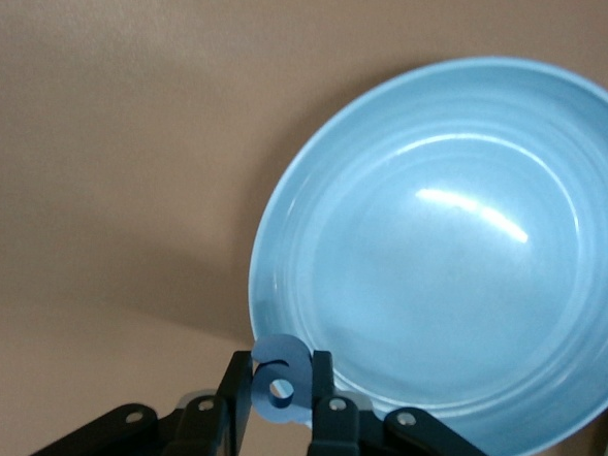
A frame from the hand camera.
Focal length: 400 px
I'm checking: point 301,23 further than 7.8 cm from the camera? Yes.
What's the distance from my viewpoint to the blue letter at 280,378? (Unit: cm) 14.9
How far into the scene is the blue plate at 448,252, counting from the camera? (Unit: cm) 19.6
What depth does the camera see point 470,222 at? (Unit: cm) 19.3
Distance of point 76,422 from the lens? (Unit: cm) 21.4
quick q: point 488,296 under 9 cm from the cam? No.
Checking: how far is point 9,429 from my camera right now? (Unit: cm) 21.4
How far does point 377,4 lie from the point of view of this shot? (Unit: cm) 17.4
